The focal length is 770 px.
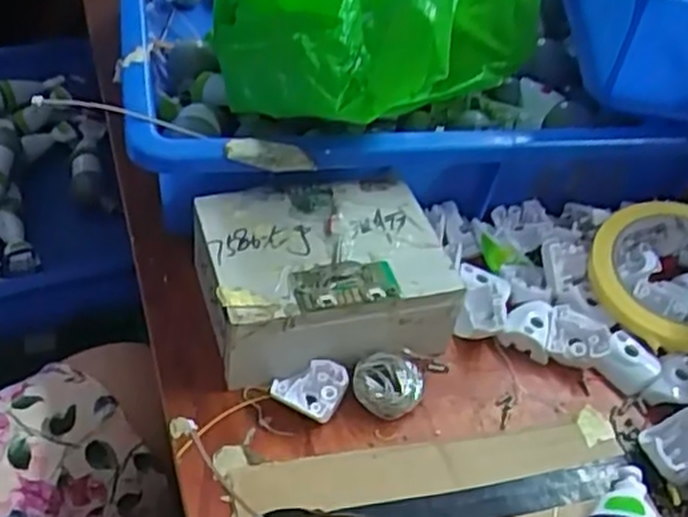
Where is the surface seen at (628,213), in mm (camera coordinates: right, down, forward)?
(170, -27, 470)

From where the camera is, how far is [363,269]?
384 millimetres

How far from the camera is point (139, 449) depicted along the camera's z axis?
1.411 ft

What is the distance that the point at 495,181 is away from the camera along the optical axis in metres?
0.463

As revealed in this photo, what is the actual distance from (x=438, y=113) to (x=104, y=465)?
301mm

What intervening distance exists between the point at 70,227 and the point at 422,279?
452 millimetres

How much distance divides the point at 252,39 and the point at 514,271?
205mm

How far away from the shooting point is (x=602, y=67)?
47.0 cm

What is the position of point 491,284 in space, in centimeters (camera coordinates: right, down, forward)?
(8.2, 1.5, 43.6)

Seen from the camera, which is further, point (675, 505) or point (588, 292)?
point (588, 292)

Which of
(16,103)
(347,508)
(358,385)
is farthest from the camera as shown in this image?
(16,103)

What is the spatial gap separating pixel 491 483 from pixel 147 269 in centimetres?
22.1

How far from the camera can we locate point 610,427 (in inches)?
15.54

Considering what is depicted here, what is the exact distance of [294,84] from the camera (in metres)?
0.412

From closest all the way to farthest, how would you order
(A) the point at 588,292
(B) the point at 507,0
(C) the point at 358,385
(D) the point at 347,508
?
(D) the point at 347,508 < (C) the point at 358,385 < (A) the point at 588,292 < (B) the point at 507,0

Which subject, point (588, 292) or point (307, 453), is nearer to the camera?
point (307, 453)

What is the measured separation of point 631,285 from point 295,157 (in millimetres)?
205

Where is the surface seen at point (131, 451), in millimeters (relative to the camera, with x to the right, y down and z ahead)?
(-119, 108, 428)

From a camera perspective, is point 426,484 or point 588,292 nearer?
point 426,484

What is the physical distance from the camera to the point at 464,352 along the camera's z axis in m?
0.424

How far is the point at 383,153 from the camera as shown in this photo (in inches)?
16.84

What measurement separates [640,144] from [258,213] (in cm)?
22.9

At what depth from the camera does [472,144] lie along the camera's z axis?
440 millimetres
